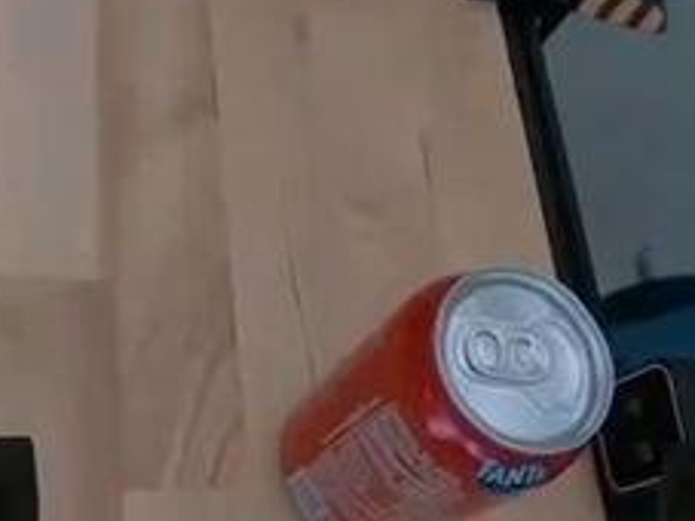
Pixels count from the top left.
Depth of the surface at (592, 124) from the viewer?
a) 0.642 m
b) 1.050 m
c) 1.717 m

c

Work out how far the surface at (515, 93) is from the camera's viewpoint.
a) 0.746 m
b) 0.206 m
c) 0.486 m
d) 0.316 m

c

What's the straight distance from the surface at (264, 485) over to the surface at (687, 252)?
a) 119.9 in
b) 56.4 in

b

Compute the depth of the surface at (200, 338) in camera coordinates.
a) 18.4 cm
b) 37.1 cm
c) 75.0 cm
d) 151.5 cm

b

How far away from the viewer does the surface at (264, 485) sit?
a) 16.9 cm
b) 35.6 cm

b

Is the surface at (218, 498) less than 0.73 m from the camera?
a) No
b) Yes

b

